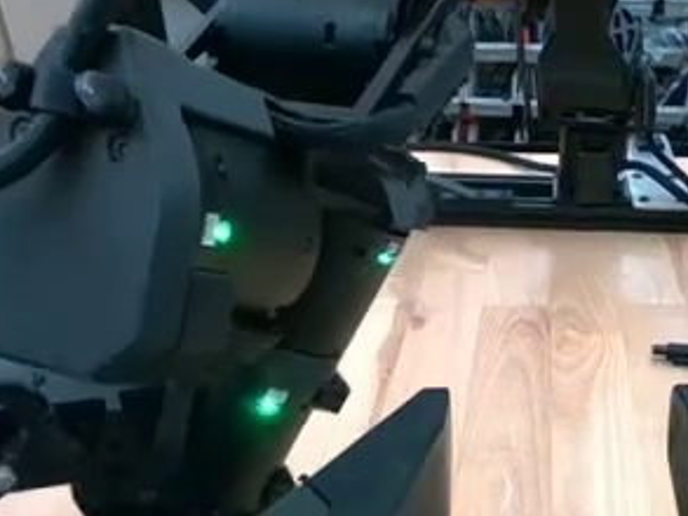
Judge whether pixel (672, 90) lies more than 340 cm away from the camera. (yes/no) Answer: No.
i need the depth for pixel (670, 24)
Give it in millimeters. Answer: I'd say 1913 mm.
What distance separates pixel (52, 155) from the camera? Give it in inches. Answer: Approximately 6.7 in.
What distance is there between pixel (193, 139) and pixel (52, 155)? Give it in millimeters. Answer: I get 28 mm.
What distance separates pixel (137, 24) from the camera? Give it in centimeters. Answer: I'd estimate 62.4 cm.
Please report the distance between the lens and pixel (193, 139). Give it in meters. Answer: I'd say 0.167 m.
